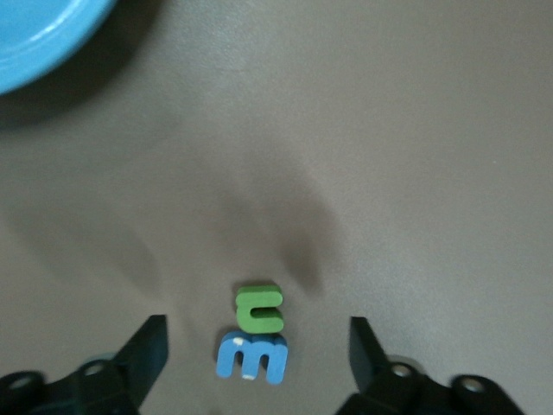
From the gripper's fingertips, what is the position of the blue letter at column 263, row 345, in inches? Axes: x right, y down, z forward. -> (0.1, 0.4, 0.6)
